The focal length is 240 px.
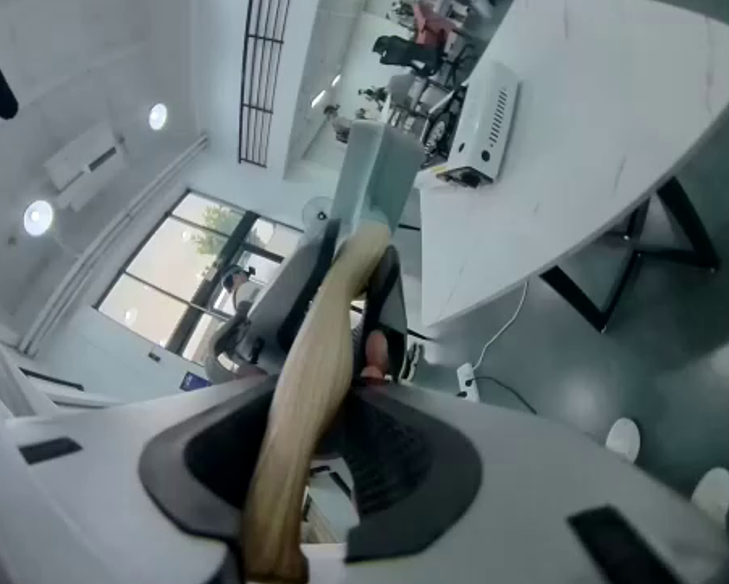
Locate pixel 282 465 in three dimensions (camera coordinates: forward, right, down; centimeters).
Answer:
(7.3, -2.5, 6.0)

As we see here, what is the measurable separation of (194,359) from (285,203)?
3941 millimetres

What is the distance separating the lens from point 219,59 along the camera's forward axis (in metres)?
2.957

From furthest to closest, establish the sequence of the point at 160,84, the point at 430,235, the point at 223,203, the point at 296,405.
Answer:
the point at 223,203 → the point at 160,84 → the point at 430,235 → the point at 296,405

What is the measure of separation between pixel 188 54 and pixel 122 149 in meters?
2.506

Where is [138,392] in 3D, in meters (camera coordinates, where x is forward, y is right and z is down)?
(2.762, -3.408, 1.764)

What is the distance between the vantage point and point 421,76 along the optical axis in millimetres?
2450

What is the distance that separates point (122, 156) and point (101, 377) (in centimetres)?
410.1

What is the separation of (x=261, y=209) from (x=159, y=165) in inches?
106.20

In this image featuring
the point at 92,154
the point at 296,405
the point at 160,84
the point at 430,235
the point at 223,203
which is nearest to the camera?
the point at 296,405

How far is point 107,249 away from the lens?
2930mm

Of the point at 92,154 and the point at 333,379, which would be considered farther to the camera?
the point at 92,154

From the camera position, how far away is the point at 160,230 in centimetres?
403.9

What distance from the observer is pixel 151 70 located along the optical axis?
2.238m

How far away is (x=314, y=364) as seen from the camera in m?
0.087

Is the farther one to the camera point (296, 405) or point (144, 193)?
point (144, 193)

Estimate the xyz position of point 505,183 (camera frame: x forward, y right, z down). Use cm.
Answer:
(42.4, 27.8, -19.5)

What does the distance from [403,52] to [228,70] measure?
383.5 cm

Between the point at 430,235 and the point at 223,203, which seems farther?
the point at 223,203

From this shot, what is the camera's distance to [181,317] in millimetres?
3693

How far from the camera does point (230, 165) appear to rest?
5.140 metres

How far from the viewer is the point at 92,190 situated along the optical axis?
2.418 m

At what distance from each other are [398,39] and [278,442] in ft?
11.199
